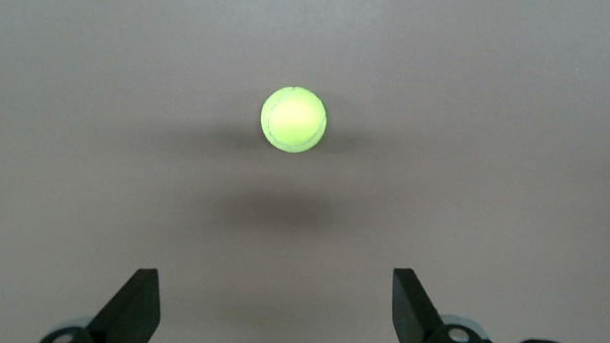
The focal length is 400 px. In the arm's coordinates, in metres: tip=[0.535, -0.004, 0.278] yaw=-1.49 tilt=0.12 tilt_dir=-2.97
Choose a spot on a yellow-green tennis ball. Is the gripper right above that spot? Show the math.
Yellow-green tennis ball: at (293, 116)
Spot straight below the gripper: (288, 142)
Error right in the image ≈ 0.005 m
Error up in the image ≈ 0.026 m
Image right, in the arm's axes = (cos(yaw), sin(yaw)) = (cos(-1.49), sin(-1.49)) = (0.081, -0.997)
Image up, in the arm's axes = (-sin(yaw), cos(yaw)) = (0.997, 0.081)
Move = error right × image right + error up × image up = 0.005 × (0.081, -0.997) + 0.026 × (0.997, 0.081) = (0.026, -0.003) m
Target = tip + move = (0.535, -0.004) + (0.026, -0.003) = (0.561, -0.007) m
Length of the move = √(0.026² + (-0.003)²) = 0.026 m
Lined up (within 0.02 m)? 0.026 ≥ 0.02, so no
